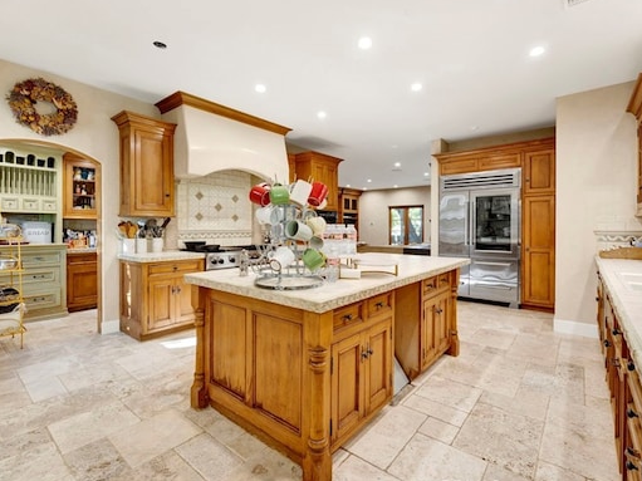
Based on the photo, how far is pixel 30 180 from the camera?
4939 millimetres

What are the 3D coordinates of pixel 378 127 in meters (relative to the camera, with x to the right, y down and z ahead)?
(0.89, -1.73, 4.85)

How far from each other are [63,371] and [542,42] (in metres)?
4.78

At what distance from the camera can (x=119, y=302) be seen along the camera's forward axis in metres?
3.86

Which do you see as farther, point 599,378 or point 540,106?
point 540,106

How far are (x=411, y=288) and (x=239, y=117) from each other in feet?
10.4

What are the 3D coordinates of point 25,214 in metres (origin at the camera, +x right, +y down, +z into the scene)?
(-4.41, -0.40, 5.00)

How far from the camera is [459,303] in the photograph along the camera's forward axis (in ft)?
17.1

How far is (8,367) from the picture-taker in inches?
114

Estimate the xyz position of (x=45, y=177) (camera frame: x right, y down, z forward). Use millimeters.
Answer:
(-4155, -961, 5030)

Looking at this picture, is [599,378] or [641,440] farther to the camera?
[599,378]

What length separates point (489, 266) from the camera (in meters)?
4.96

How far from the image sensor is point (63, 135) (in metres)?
3.37

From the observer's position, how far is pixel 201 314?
213cm

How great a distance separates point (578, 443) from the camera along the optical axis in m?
1.78

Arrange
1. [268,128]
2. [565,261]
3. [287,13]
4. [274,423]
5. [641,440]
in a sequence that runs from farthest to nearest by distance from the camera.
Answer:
[268,128] → [565,261] → [287,13] → [274,423] → [641,440]

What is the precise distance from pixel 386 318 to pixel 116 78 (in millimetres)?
3555

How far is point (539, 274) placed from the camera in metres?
4.56

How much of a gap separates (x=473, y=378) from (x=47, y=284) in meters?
5.32

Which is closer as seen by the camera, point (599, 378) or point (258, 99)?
point (599, 378)

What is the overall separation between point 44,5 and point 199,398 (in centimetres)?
289

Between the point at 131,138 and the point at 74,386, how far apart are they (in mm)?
2466

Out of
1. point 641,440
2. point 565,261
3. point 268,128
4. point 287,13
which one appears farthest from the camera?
point 268,128
